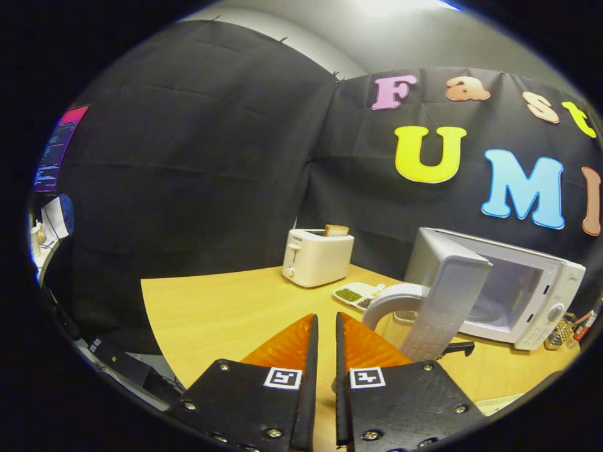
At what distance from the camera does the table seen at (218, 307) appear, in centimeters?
I'd say 37.2 centimeters.
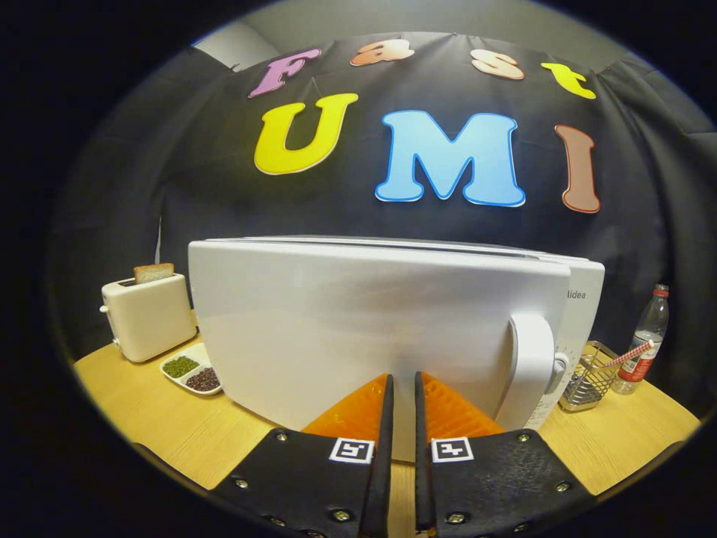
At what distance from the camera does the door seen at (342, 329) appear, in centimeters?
I'd say 15.9 centimeters.
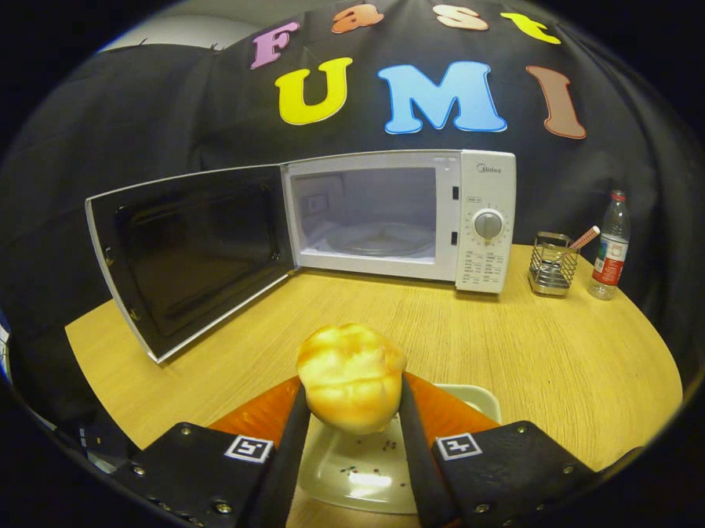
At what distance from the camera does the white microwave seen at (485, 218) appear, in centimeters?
I'd say 32.2 centimeters.
